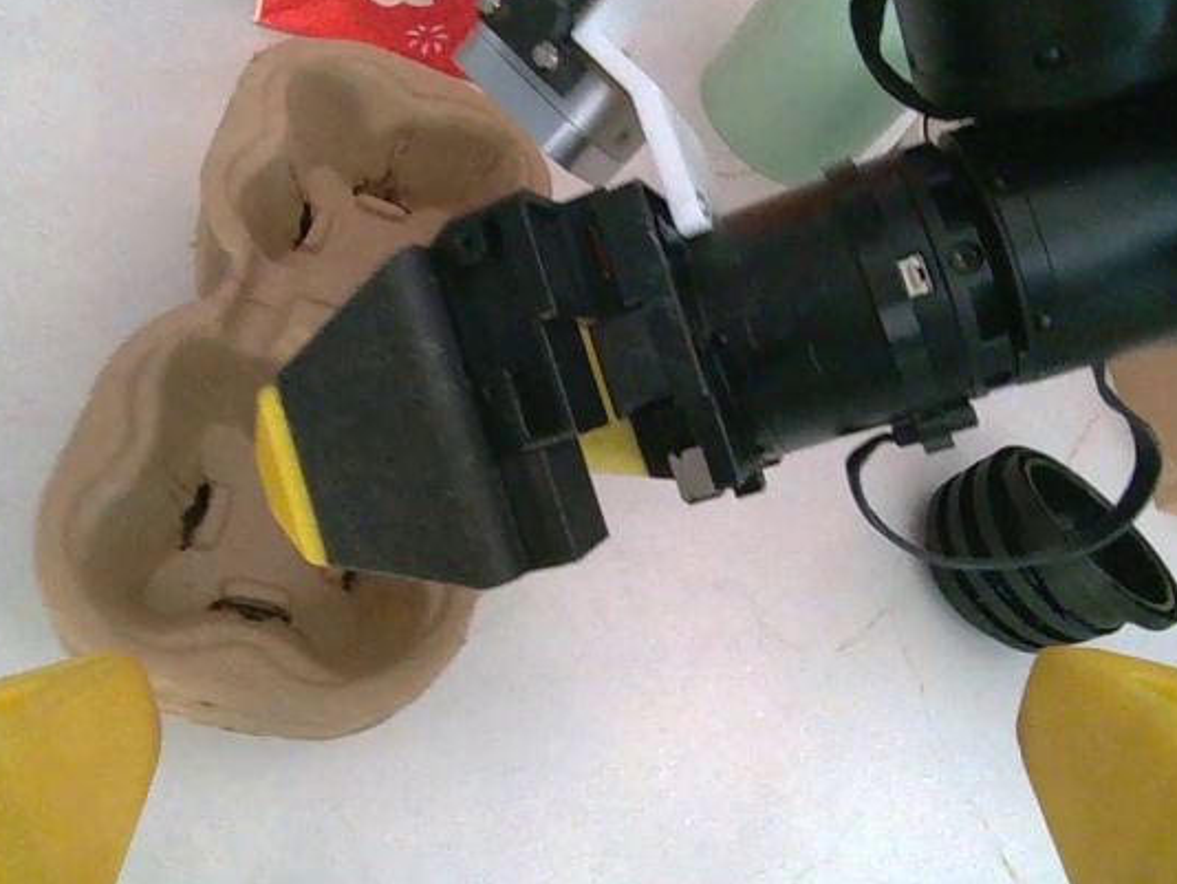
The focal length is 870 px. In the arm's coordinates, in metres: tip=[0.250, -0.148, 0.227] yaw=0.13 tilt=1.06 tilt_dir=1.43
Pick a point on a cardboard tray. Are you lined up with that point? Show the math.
Cardboard tray: pixel (153, 486)
Spot straight below the gripper: (290, 827)
Error right in the image ≈ -0.056 m
Error up in the image ≈ 0.072 m
Image right, in the arm's axes = (cos(yaw), sin(yaw)) = (cos(0.13), sin(0.13)) = (0.992, 0.130)
Image up, in the arm's axes = (-sin(yaw), cos(yaw)) = (-0.130, 0.992)
Move = error right × image right + error up × image up = -0.056 × (0.992, 0.130) + 0.072 × (-0.130, 0.992) = (-0.065, 0.064) m
Goal = tip + move = (0.250, -0.148) + (-0.065, 0.064) = (0.185, -0.084) m
Length of the move = √((-0.065)² + 0.064²) = 0.091 m
Lined up (within 0.02 m)? 0.091 ≥ 0.02, so no
